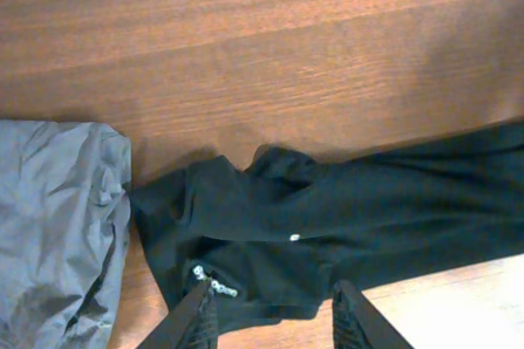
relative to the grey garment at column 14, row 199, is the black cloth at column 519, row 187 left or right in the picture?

right

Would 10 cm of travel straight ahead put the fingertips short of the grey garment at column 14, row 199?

yes

